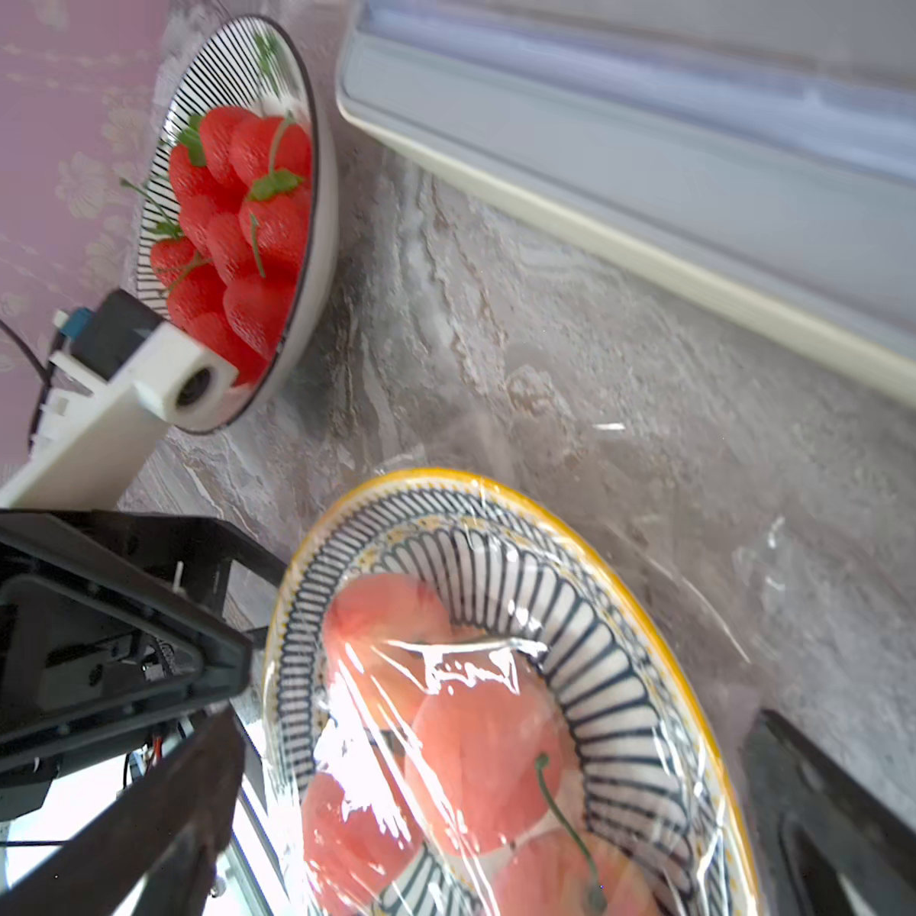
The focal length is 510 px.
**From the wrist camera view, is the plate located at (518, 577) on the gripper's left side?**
No.

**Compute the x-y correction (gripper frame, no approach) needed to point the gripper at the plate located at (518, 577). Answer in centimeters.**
1.0 centimeters to the right; 2.8 centimeters down.

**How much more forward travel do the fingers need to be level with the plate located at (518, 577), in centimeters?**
7.8 centimeters.

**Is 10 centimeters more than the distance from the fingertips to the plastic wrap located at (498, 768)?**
Yes.

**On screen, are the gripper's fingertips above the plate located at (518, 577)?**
No.

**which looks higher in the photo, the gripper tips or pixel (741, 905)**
The gripper tips.

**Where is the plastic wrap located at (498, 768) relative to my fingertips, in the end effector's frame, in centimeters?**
0.3 centimeters to the right; 5.2 centimeters down; 3.0 centimeters forward.

